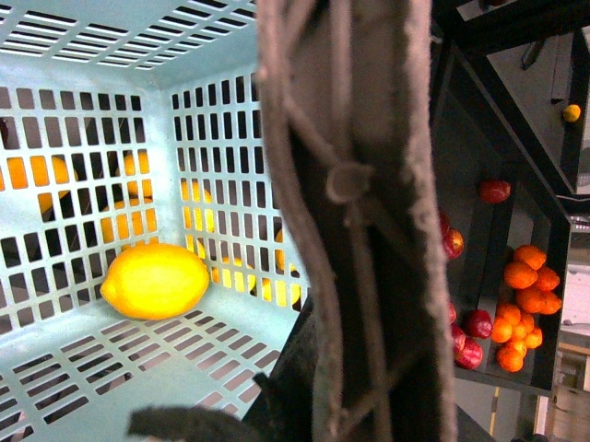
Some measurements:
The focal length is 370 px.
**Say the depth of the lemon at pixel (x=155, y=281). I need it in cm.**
Approx. 29.0 centimeters.

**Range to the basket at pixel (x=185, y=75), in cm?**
Approx. 29.2 centimeters.

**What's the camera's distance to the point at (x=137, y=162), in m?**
Approx. 0.306 meters.

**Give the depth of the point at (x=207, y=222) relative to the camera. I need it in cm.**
Approx. 33.2 centimeters.

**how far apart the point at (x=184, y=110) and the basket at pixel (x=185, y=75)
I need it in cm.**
Approx. 3.0 centimeters.

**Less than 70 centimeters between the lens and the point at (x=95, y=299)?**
Yes.

